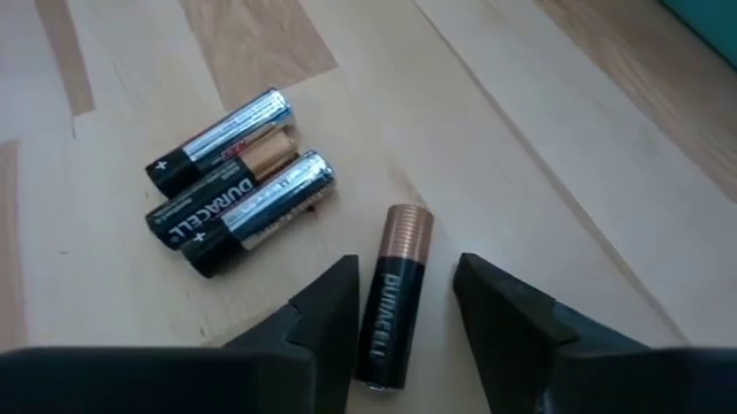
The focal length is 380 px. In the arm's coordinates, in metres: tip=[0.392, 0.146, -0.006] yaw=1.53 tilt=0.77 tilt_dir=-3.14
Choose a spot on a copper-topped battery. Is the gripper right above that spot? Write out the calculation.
Copper-topped battery: at (408, 224)
Where the gripper would land: (409, 272)
Error right in the picture ~ 0.000 m
Error up in the picture ~ 0.011 m
Picture right, in the arm's axes = (cos(yaw), sin(yaw)) = (cos(1.53), sin(1.53)) = (0.041, 0.999)
Picture up, in the arm's axes = (-sin(yaw), cos(yaw)) = (-0.999, 0.041)
Move = error right * picture right + error up * picture up = 0.000 * (0.041, 0.999) + 0.011 * (-0.999, 0.041) = (-0.011, 0.000) m
Target = tip + move = (0.392, 0.146) + (-0.011, 0.000) = (0.381, 0.146) m
Length of the move = sqrt((-0.011)**2 + 0.000**2) = 0.011 m
Lined up (within 0.02 m)? 0.011 < 0.02, so yes
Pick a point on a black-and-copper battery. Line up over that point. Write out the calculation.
Black-and-copper battery: at (389, 315)
Where the gripper would land: (409, 272)
Error right in the picture ~ -0.005 m
Error up in the picture ~ -0.013 m
Picture right, in the arm's axes = (cos(yaw), sin(yaw)) = (cos(1.53), sin(1.53)) = (0.041, 0.999)
Picture up, in the arm's axes = (-sin(yaw), cos(yaw)) = (-0.999, 0.041)
Move = error right * picture right + error up * picture up = -0.005 * (0.041, 0.999) + (-0.013) * (-0.999, 0.041) = (0.013, -0.006) m
Target = tip + move = (0.392, 0.146) + (0.013, -0.006) = (0.405, 0.140) m
Length of the move = sqrt(0.013**2 + (-0.006)**2) = 0.014 m
Lined up before moving (within 0.02 m)? 0.014 < 0.02, so yes
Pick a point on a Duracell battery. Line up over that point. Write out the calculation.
Duracell battery: at (261, 116)
Where the gripper would land: (409, 272)
Error right in the picture ~ -0.046 m
Error up in the picture ~ 0.047 m
Picture right, in the arm's axes = (cos(yaw), sin(yaw)) = (cos(1.53), sin(1.53)) = (0.041, 0.999)
Picture up, in the arm's axes = (-sin(yaw), cos(yaw)) = (-0.999, 0.041)
Move = error right * picture right + error up * picture up = -0.046 * (0.041, 0.999) + 0.047 * (-0.999, 0.041) = (-0.049, -0.044) m
Target = tip + move = (0.392, 0.146) + (-0.049, -0.044) = (0.343, 0.102) m
Length of the move = sqrt((-0.049)**2 + (-0.044)**2) = 0.066 m
Lined up before moving (within 0.02 m)? 0.066 >= 0.02, so no
